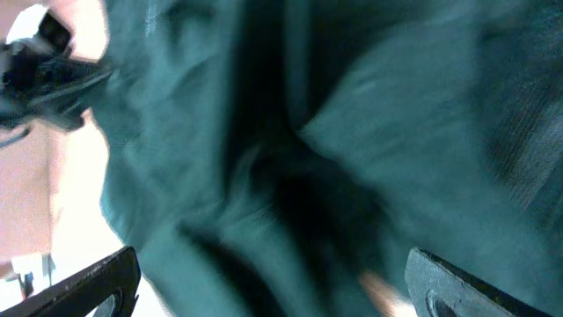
estimated depth of the spot at pixel (501, 211) ... 12.3 centimetres
more distant of the spot at pixel (292, 124) / the spot at pixel (364, 60) ... the spot at pixel (292, 124)
estimated depth of the spot at pixel (357, 30) ... 16.1 centimetres
estimated 3D distance, the spot at pixel (364, 60) to the spot at pixel (501, 211) ... 10.0 centimetres
the spot at pixel (129, 138) camera range ... 31.9 centimetres
dist the spot at pixel (129, 138) to the spot at pixel (357, 30) ... 26.9 centimetres
